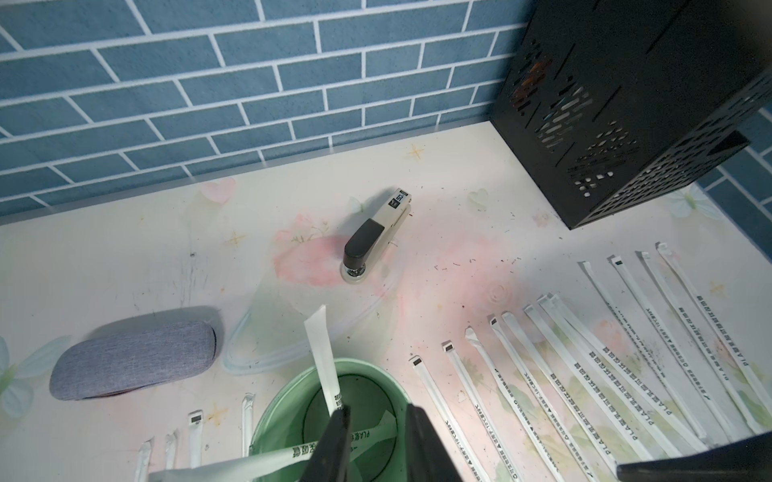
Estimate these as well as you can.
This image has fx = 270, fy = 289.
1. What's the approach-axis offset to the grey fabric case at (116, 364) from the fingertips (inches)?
5.8
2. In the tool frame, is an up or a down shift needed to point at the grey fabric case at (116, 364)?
down
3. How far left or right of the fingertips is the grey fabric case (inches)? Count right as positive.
-11.0
